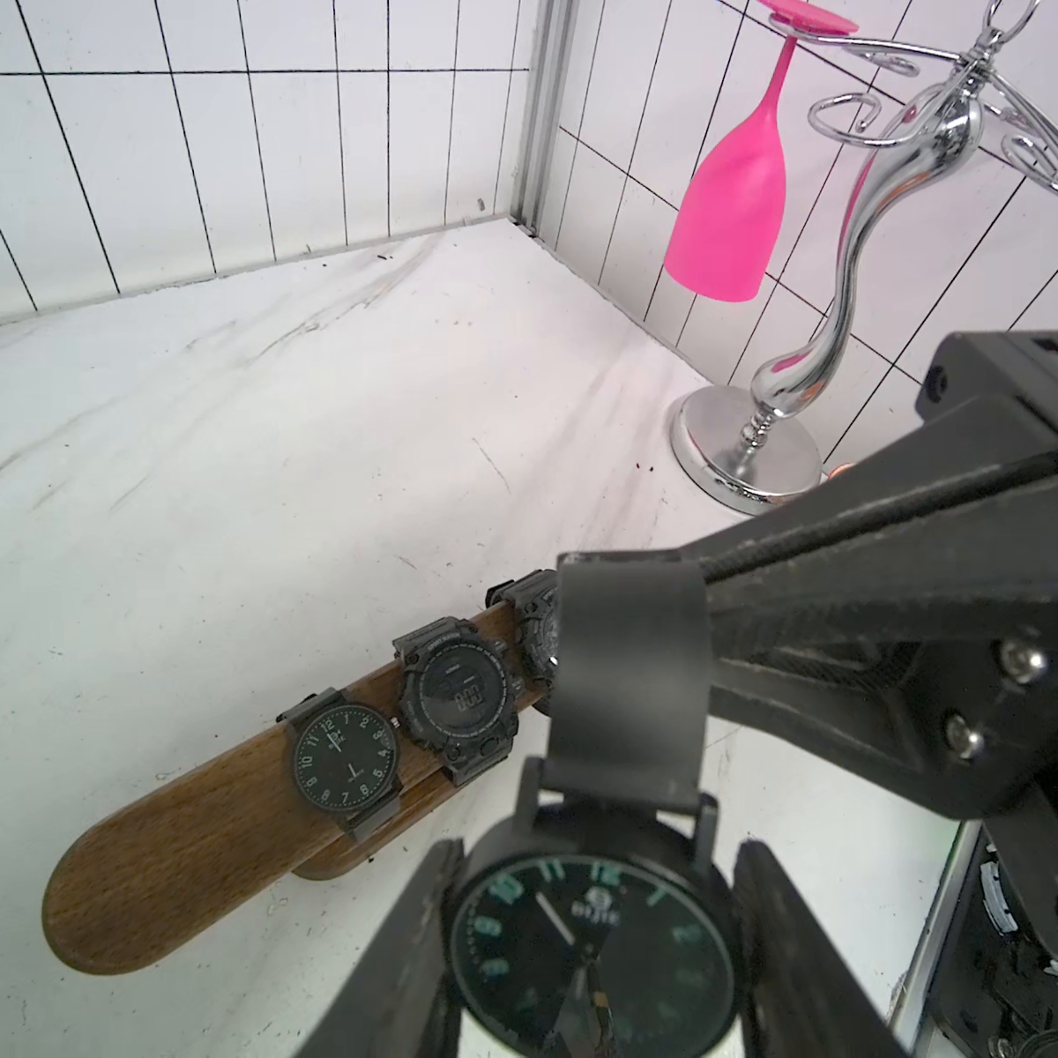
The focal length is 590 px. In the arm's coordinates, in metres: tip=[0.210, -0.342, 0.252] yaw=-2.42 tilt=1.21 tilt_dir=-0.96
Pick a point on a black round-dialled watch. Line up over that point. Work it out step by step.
Black round-dialled watch: pixel (593, 952)
Spot straight below the gripper: (583, 865)
Offset right in the picture ≈ -0.003 m
Offset up in the picture ≈ -0.013 m
Picture right, in the arm's axes = (cos(yaw), sin(yaw)) = (cos(-2.42), sin(-2.42)) = (-0.751, -0.661)
Picture up, in the arm's axes = (-sin(yaw), cos(yaw)) = (0.661, -0.751)
Move = offset right × picture right + offset up × picture up = -0.003 × (-0.751, -0.661) + (-0.013) × (0.661, -0.751) = (-0.006, 0.012) m
New position = tip + move = (0.210, -0.342) + (-0.006, 0.012) = (0.204, -0.330) m
Length of the move = √((-0.006)² + 0.012²) = 0.013 m
Lined up already (within 0.02 m)? 0.013 < 0.02, so yes
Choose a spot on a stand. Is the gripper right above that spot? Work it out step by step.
Stand: pixel (172, 852)
Spot straight below the gripper: (583, 865)
Offset right in the picture ≈ -0.104 m
Offset up in the picture ≈ 0.033 m
Picture right, in the arm's axes = (cos(yaw), sin(yaw)) = (cos(-2.42), sin(-2.42)) = (-0.751, -0.661)
Picture up, in the arm's axes = (-sin(yaw), cos(yaw)) = (0.661, -0.751)
Move = offset right × picture right + offset up × picture up = -0.104 × (-0.751, -0.661) + 0.033 × (0.661, -0.751) = (0.100, 0.044) m
New position = tip + move = (0.210, -0.342) + (0.100, 0.044) = (0.310, -0.298) m
Length of the move = √(0.100² + 0.044²) = 0.109 m
Lined up (within 0.02 m)? 0.109 ≥ 0.02, so no
